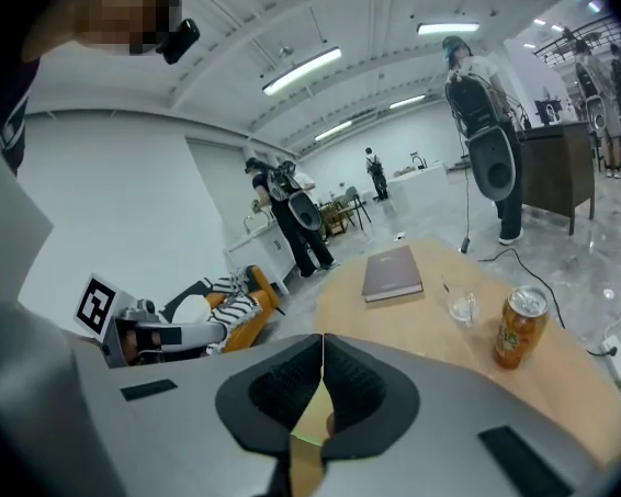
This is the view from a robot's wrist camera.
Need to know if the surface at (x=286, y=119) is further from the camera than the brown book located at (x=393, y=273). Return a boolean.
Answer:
true
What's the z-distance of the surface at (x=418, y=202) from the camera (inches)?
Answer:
Maybe 94.0 inches.
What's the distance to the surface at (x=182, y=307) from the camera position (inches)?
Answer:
The depth is 45.5 inches.
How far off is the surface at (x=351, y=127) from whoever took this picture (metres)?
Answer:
It's 4.470 metres away.
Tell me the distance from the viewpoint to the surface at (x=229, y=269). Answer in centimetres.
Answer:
That's 194.0 centimetres.
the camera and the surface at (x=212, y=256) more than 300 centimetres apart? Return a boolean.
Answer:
false
